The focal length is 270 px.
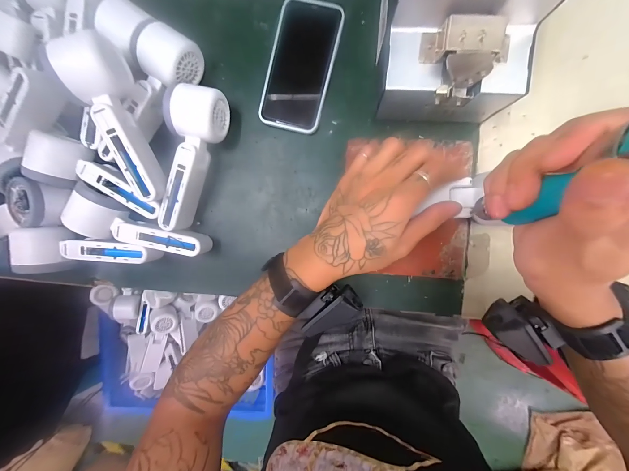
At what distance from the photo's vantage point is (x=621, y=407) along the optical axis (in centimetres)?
22.2

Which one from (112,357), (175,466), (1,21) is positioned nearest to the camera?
(175,466)

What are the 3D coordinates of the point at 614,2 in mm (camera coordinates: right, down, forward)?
(323, -251, 288)

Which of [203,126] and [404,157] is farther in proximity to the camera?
[203,126]

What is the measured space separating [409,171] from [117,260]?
0.336m

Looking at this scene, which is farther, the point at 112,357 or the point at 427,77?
the point at 112,357

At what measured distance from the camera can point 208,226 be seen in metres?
0.344

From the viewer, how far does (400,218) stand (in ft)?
0.748

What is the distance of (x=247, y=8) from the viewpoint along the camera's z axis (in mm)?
324

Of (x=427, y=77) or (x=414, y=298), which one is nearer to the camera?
(x=427, y=77)

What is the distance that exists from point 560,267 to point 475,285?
0.171 m

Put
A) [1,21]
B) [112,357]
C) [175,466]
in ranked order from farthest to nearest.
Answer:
[112,357], [1,21], [175,466]

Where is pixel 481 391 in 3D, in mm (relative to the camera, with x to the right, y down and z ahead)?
(646, 603, 1037)

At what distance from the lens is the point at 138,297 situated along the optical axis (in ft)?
2.136

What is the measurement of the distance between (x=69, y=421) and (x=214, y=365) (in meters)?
1.205

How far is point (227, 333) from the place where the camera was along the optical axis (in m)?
0.275

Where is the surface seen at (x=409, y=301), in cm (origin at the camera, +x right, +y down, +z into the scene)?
(11.8, 8.2, 33.4)

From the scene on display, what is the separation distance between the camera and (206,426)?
0.904ft

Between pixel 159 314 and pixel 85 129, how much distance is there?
1.467ft

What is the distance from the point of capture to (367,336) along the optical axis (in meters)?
0.431

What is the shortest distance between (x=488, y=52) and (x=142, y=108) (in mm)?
345

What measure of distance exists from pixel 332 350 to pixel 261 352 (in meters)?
0.195

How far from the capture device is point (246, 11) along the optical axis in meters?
0.325
